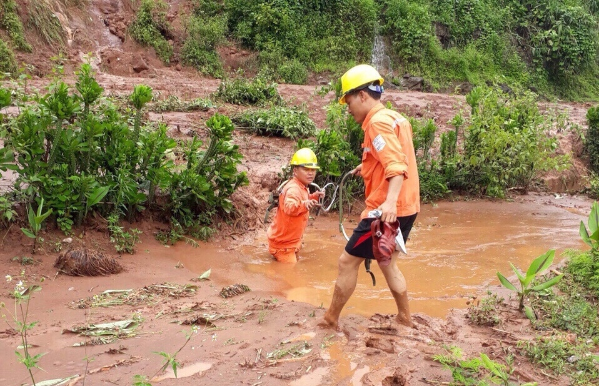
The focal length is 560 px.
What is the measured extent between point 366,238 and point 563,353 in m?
1.35

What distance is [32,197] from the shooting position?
484 centimetres

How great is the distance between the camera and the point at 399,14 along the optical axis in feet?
62.8

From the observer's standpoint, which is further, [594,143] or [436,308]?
[594,143]

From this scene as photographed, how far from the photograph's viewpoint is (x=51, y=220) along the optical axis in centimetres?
498

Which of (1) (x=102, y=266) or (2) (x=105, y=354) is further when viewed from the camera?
(1) (x=102, y=266)

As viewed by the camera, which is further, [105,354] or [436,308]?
[436,308]

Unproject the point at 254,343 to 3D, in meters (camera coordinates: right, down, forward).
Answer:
(-0.28, 0.93, 3.46)

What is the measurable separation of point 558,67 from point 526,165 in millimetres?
14756

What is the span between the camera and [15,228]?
15.7 feet

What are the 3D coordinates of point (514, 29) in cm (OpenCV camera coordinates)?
(830, -634, 2159)

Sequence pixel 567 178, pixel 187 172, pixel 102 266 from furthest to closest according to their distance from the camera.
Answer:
pixel 567 178 > pixel 187 172 > pixel 102 266

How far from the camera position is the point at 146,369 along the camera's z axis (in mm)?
3020

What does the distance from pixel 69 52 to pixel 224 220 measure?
30.0ft

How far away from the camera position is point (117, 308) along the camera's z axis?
13.0 feet

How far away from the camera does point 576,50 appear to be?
67.4ft

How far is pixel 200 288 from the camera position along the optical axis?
15.1 feet

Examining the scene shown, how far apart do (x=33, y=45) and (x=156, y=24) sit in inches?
147

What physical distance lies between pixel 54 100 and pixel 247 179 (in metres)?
2.18

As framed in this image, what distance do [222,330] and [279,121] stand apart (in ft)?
18.4

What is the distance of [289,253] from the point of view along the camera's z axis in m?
5.76

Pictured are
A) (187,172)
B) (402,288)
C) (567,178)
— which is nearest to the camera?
(402,288)

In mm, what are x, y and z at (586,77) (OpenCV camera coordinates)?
(11104, -4492, 21641)
